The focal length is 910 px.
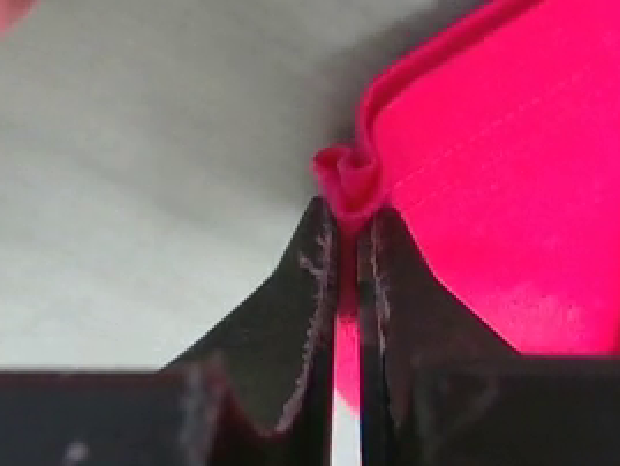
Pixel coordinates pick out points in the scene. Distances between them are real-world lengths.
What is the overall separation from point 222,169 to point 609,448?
122 mm

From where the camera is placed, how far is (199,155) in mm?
149

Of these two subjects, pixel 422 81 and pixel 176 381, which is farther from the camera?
pixel 422 81

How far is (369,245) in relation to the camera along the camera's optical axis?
0.412 feet

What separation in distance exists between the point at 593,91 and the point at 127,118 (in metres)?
0.076

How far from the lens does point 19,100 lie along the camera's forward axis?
0.141m

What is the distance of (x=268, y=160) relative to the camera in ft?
0.495

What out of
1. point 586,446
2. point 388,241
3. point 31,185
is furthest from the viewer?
point 31,185

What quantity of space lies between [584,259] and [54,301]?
0.308 ft

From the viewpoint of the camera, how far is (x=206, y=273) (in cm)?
16.1

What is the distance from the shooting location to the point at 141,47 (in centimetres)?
13.9

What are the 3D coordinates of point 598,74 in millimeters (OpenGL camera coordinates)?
(47, 26, -144)

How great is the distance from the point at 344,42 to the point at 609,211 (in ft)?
0.188

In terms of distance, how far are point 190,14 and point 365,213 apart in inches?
1.59

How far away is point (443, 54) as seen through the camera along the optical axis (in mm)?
142

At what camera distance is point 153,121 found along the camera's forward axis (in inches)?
5.71

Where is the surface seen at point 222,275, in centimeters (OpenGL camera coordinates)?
(-1.5, -0.7, -16.2)

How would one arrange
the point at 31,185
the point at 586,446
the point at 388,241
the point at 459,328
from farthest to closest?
the point at 31,185 → the point at 388,241 → the point at 459,328 → the point at 586,446

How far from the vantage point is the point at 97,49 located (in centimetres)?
13.8

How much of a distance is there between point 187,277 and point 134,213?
0.61 inches

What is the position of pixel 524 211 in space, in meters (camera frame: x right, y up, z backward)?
(0.037, 0.004, -0.156)

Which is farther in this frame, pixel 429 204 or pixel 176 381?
pixel 429 204
